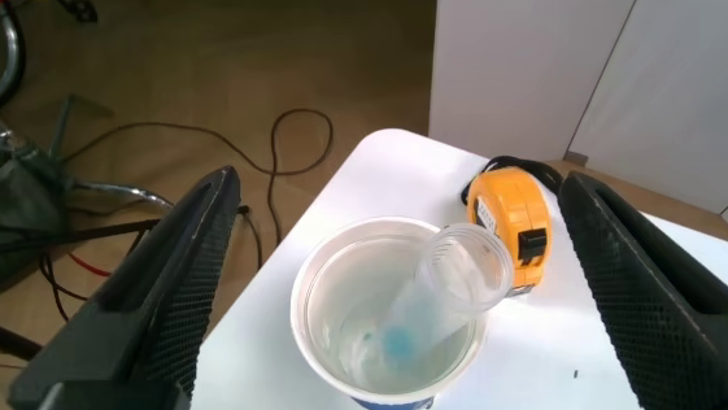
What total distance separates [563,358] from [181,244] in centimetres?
22.3

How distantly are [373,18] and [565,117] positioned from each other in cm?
103.0

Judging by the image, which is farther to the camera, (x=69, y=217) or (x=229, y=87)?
(x=229, y=87)

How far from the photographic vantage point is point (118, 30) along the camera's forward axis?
6.210 feet

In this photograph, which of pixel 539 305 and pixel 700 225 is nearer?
pixel 539 305

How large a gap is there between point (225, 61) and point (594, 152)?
54.47 inches

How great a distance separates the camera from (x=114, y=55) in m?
1.780

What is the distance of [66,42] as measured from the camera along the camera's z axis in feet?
6.139

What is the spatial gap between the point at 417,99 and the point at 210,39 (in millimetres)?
967

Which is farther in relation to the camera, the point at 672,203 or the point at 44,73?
the point at 44,73

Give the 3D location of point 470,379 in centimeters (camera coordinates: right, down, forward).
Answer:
(5.8, 9.6, 23.2)

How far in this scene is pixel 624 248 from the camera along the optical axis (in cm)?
9.0

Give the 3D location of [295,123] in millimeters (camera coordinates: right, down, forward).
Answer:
(-237, -280, 1438)

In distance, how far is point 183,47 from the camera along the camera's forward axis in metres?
1.765

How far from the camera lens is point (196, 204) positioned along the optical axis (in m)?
0.100

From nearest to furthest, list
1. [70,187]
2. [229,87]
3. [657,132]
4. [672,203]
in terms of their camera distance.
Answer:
[657,132] → [672,203] → [70,187] → [229,87]

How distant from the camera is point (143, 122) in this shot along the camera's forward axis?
1520 mm

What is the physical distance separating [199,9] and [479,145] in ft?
5.065

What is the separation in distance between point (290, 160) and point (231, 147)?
22.0 cm

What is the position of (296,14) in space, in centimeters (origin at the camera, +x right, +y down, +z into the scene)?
(-29.9, -84.2, 183.4)

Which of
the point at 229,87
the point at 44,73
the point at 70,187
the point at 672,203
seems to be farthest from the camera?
the point at 44,73

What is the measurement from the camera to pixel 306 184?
1283 mm

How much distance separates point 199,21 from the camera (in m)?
1.867
